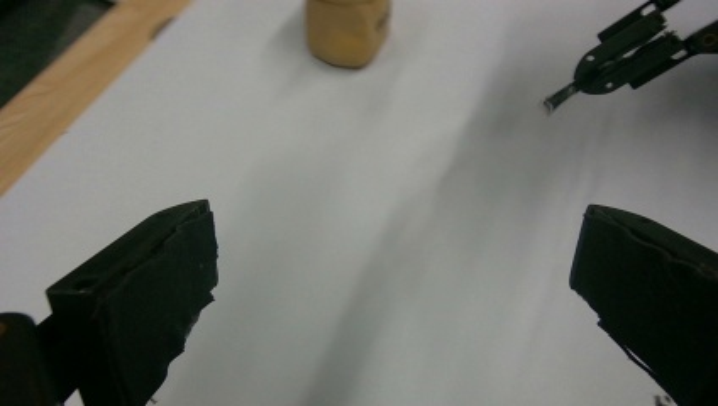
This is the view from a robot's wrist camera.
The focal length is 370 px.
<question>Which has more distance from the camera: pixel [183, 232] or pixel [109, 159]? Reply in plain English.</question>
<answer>It would be pixel [109, 159].</answer>
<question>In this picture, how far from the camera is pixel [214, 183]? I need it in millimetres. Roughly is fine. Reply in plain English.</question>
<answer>Depth: 276mm.</answer>
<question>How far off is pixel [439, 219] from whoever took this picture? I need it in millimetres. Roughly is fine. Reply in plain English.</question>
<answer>Pixel [439, 219] sits about 260mm away.</answer>
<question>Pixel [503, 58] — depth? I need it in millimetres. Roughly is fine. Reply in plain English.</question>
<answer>Roughly 335mm.</answer>
